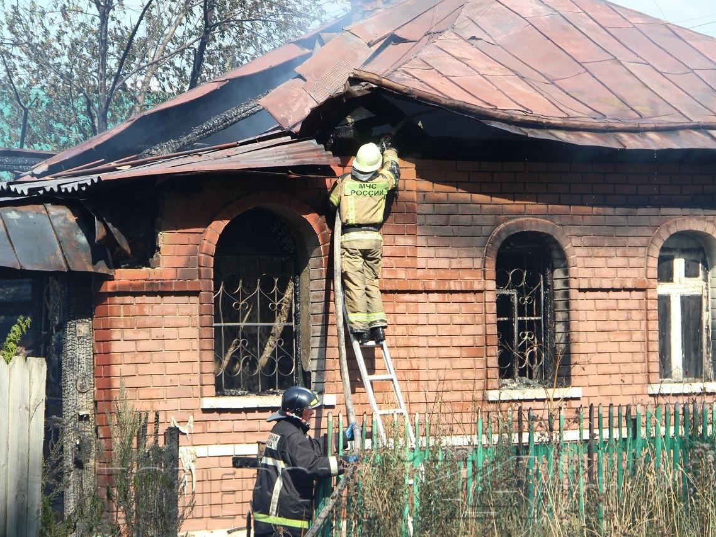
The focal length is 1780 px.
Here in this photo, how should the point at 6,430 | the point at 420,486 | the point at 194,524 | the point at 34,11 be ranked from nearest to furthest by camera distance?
the point at 6,430 < the point at 420,486 < the point at 194,524 < the point at 34,11

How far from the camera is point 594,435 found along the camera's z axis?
13673 millimetres

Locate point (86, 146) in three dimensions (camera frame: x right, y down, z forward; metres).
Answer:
(-3.61, -1.63, 23.68)

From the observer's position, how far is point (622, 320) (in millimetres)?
18440

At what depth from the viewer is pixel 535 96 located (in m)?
17.8

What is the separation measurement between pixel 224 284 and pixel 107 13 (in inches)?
807

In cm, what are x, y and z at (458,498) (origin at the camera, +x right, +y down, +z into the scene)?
(63, 144, 1113)

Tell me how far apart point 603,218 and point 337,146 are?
317 cm

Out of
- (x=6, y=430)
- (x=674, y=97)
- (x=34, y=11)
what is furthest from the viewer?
(x=34, y=11)

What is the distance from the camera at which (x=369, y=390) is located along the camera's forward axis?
49.6 ft

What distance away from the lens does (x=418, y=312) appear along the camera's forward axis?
56.3ft

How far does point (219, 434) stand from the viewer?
1650cm

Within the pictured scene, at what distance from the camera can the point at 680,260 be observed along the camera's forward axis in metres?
19.3

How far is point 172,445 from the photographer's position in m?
14.1

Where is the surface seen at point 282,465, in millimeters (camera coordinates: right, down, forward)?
(-509, 1328, 11984)

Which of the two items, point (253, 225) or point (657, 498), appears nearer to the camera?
point (657, 498)

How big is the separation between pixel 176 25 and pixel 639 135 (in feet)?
68.9

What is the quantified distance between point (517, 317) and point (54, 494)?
24.6ft

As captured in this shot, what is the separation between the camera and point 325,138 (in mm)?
16875

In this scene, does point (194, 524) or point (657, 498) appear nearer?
point (657, 498)

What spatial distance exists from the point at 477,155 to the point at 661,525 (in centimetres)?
680

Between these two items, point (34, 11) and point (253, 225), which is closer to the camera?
point (253, 225)

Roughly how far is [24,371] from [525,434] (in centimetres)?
836
